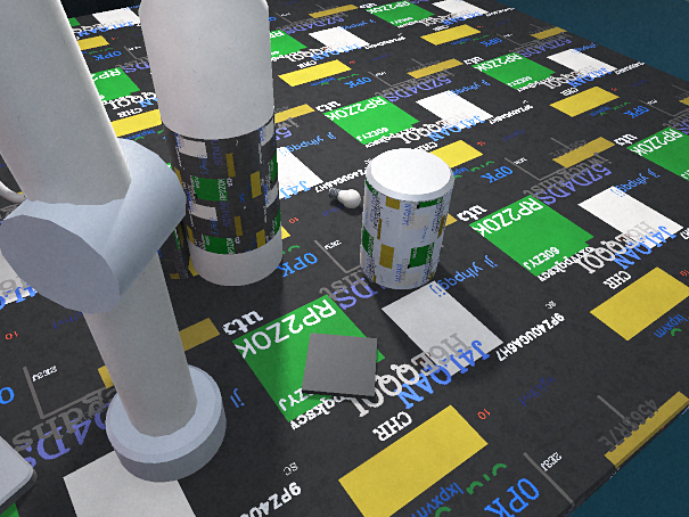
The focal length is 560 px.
Could you estimate how far the can at (404, 218) is from the camera in centimetres?
45.6
Could you estimate how far the spot at pixel (559, 339) is from the camera in centimetres?
48.3
Could you estimate how far the tile at (341, 366) is from the camera in centimetres?
45.0
